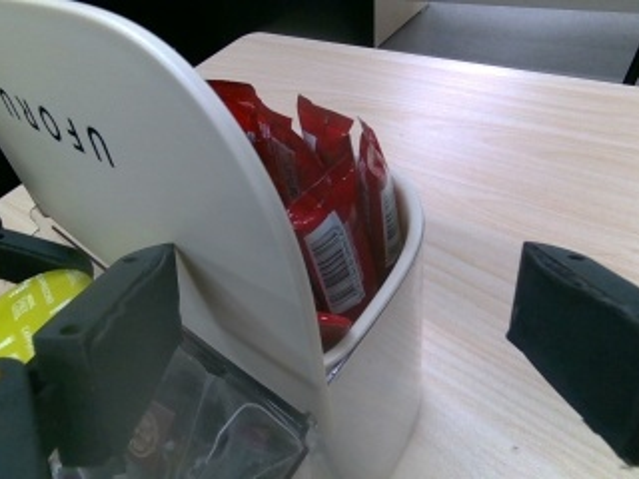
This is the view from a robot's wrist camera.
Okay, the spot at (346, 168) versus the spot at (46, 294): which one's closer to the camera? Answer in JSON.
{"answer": "spot at (346, 168)"}

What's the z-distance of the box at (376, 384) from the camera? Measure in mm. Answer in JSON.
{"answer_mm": 135}

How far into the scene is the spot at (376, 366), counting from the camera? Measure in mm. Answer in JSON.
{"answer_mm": 129}

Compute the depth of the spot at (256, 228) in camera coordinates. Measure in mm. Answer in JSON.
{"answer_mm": 83}

